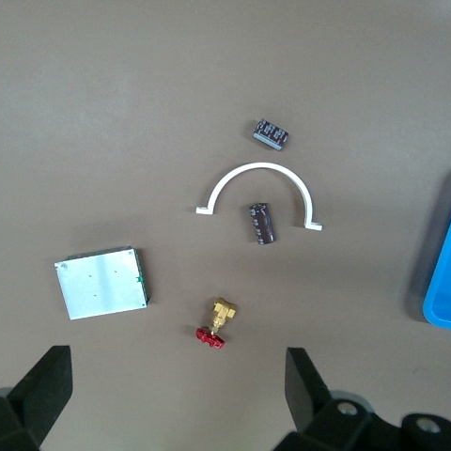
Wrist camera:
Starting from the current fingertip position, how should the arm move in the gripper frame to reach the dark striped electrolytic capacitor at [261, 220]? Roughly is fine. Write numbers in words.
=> right ten centimetres, up four centimetres, forward forty-one centimetres
